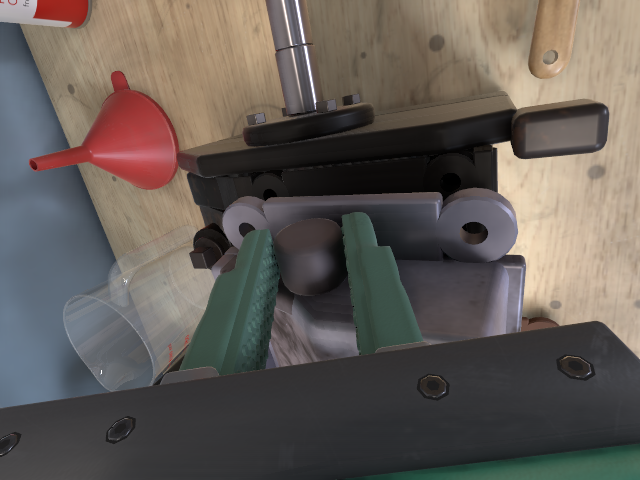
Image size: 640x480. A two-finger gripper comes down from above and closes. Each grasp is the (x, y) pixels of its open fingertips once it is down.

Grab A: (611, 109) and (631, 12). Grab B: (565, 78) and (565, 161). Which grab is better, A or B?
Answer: B

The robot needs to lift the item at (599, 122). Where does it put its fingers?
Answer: [[547, 168], [550, 74]]

